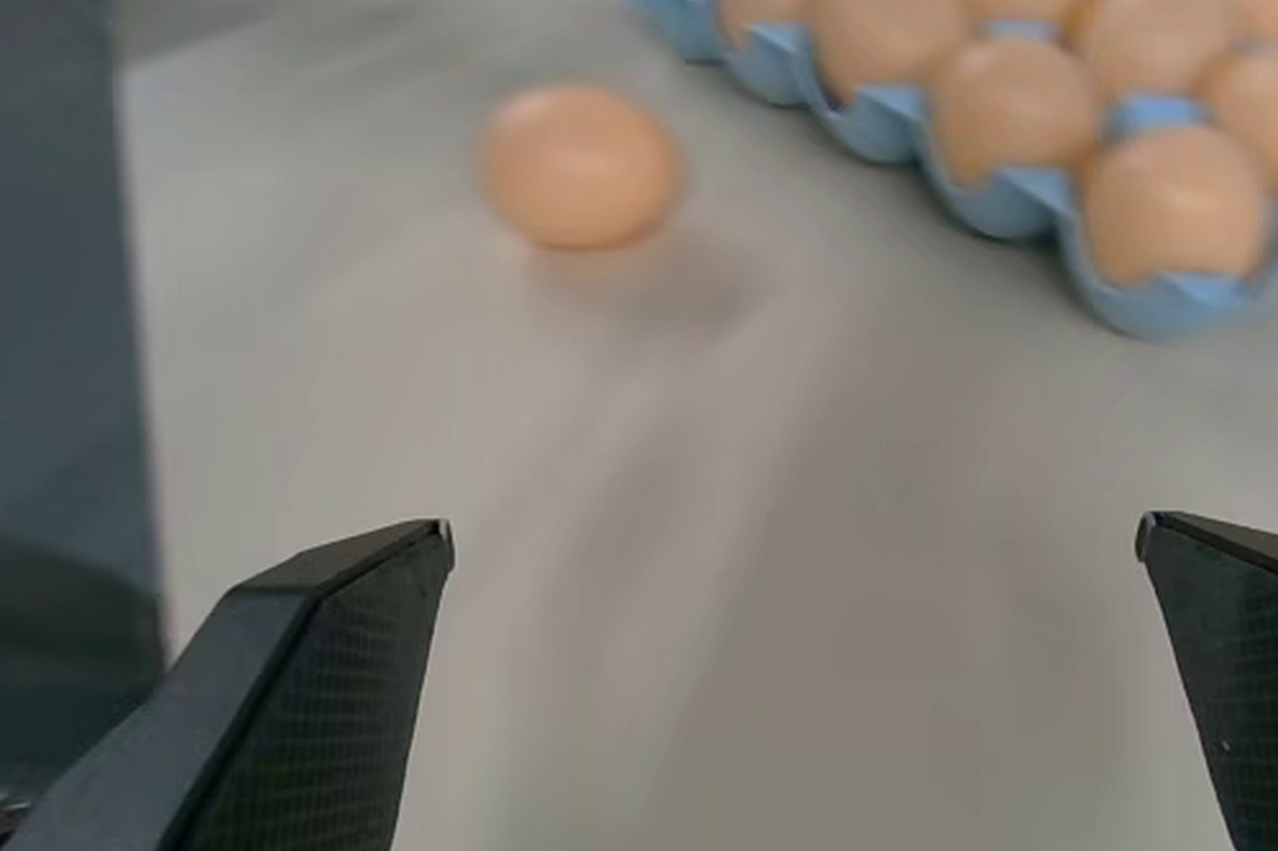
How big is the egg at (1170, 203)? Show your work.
Real span ≈ 4.1 cm
Endpoints: (1085, 212), (1270, 194)
Span in pixels = √((1270 - 1085)² + (212 - 194)²) = 186 px
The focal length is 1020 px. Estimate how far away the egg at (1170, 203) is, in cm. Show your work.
Depth = focal length × real span / span in pixels = 1020 × 4.1 / 186 = 22.5 cm
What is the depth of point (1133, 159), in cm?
21.7
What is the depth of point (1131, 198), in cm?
21.5
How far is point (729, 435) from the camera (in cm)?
21.8
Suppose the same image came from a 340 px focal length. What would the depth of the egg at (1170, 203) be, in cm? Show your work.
Depth = focal length × real span / span in pixels = 340 × 4.1 / 186 = 7.5 cm
